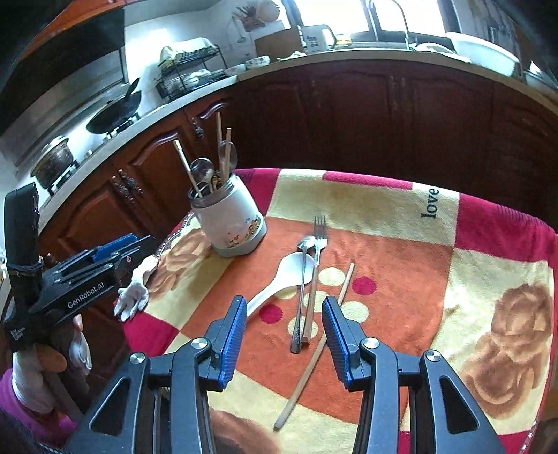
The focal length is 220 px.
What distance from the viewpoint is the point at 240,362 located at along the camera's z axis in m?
0.25

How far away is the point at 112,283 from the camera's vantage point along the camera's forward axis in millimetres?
122

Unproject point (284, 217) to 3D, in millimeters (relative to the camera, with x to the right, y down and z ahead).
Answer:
(7, -56, 402)

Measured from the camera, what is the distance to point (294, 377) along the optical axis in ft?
0.73

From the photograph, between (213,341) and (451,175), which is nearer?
(213,341)

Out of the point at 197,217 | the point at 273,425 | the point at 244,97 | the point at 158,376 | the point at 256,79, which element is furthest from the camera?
the point at 244,97

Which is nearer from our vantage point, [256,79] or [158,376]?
[158,376]

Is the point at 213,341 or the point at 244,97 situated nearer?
the point at 213,341

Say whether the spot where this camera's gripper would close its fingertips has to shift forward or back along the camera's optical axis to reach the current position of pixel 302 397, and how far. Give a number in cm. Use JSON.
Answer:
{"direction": "forward", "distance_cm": 7.2}

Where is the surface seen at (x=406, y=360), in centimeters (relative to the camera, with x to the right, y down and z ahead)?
(5.1, 4.6, 6.8)

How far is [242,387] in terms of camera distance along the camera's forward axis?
22.6 centimetres

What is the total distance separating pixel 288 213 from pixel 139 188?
69.1 cm

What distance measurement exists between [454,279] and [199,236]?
0.48 m

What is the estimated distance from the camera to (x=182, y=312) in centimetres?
32.7

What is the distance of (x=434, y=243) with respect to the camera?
0.858 feet

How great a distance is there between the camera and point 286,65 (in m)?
0.73

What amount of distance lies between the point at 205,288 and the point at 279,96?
3.299 ft

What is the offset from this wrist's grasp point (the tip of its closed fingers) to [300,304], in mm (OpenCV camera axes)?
(26, 40, 153)

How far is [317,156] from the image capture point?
110.9 centimetres

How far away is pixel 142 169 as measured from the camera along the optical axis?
27.67 inches

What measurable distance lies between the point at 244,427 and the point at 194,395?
0.704 ft

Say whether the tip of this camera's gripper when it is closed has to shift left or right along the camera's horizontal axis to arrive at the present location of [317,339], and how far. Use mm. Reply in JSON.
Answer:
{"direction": "right", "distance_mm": 44}

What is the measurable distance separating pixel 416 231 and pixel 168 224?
94.0 cm

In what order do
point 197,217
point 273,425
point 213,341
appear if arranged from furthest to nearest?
1. point 197,217
2. point 273,425
3. point 213,341

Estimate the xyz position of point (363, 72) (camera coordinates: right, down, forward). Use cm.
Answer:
(33.7, -71.0, 60.8)

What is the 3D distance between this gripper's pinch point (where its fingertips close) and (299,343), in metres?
0.15

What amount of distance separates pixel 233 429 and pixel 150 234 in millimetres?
863
